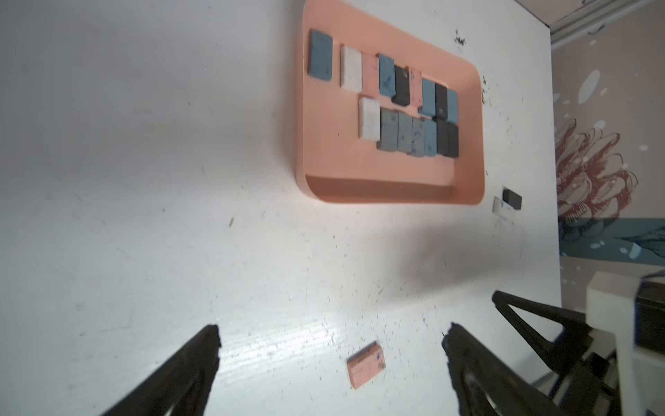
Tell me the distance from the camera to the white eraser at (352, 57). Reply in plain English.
Around 26.9 cm.
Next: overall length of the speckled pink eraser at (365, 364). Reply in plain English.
Best guess, 4.5 cm.
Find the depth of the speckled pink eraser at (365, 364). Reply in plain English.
26.1 cm.
